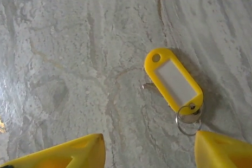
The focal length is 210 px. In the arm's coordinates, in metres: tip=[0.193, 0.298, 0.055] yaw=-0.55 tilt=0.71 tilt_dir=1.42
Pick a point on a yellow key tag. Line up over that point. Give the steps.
Yellow key tag: at (173, 80)
Going straight down, the gripper lands at: (171, 131)
Gap right in the picture: about 0.003 m
Gap up in the picture: about 0.033 m
Picture right, in the arm's axes = (cos(yaw), sin(yaw)) = (cos(-0.55), sin(-0.55)) = (0.853, -0.523)
Picture up, in the arm's axes = (-sin(yaw), cos(yaw)) = (0.523, 0.853)
Move = gap right * picture right + gap up * picture up = 0.003 * (0.853, -0.523) + 0.033 * (0.523, 0.853) = (0.020, 0.027) m
Goal = tip + move = (0.193, 0.298) + (0.020, 0.027) = (0.213, 0.325) m
Distance to move = sqrt(0.020^2 + 0.027^2) = 0.034 m
Lined up before the move (within 0.02 m)? 0.034 >= 0.02, so no
